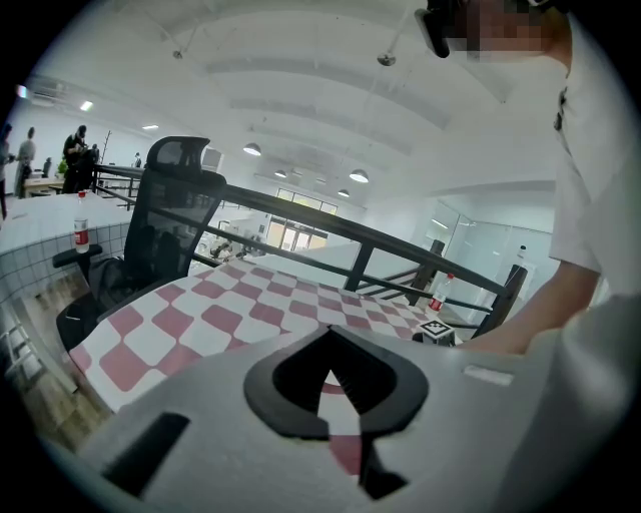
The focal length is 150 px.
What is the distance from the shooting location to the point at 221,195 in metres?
0.509

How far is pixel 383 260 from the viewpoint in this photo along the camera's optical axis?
2233 mm

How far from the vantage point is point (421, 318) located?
24.86 inches

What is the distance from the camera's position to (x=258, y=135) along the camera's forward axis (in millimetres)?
4170

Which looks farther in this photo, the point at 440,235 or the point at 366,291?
the point at 440,235

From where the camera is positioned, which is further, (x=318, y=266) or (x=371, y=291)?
(x=371, y=291)

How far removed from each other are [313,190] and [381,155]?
10.088 ft

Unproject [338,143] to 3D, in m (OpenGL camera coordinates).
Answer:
(0.421, 3.505, -4.098)

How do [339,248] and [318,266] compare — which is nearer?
[318,266]

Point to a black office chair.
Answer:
(171, 201)

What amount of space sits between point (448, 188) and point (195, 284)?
11.330ft

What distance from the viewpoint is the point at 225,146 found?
13.295 feet

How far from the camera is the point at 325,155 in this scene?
479.4cm

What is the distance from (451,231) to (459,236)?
0.969 feet

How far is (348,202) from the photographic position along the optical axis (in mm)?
6020

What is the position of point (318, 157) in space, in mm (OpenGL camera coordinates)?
(-200, 3548, -4922)

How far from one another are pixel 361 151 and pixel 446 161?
2.679 metres

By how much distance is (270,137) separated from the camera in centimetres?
428.4
